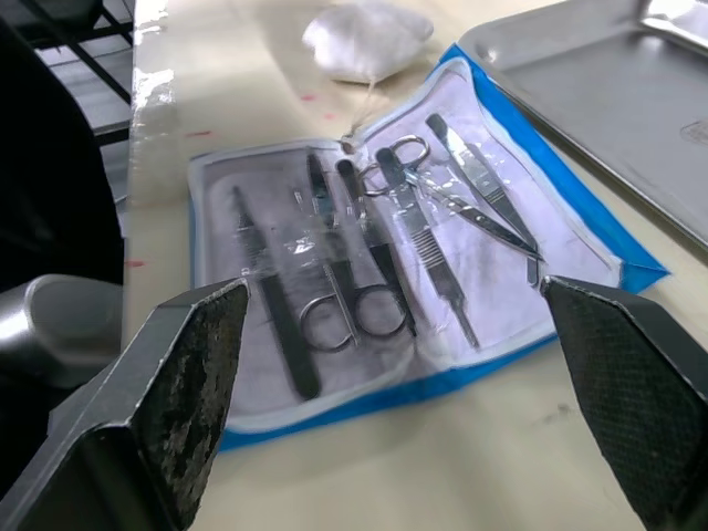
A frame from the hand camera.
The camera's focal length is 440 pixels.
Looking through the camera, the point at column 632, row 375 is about 0.069 meters away.
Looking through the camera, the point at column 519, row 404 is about 0.153 meters away.
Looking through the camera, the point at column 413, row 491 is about 0.138 meters away.
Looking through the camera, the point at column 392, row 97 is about 0.296 meters away.
